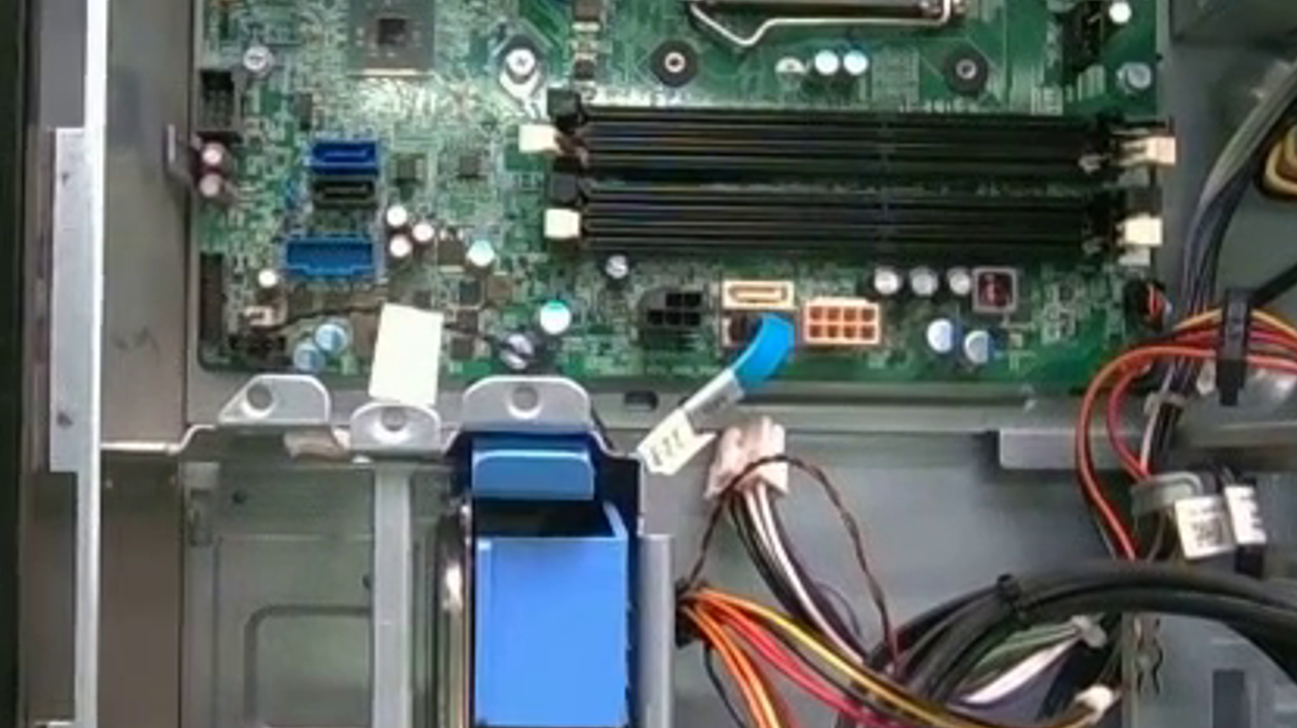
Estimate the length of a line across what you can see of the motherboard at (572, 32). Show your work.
Real size ~ 24.8 cm
Edge pixels: (201, 32), (1157, 32)
Apparent size = 1157 - 201 = 956 px
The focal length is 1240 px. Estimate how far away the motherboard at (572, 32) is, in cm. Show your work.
Distance from the camera = focal length * real size / apparent size = 1240 * 24.8 / 956 = 32.2 cm
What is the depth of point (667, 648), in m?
0.183
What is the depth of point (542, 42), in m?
0.316
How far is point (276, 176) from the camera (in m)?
0.313
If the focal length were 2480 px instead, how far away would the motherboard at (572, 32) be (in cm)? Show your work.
Distance from the camera = focal length * real size / apparent size = 2480 * 24.8 / 956 = 64.3 cm
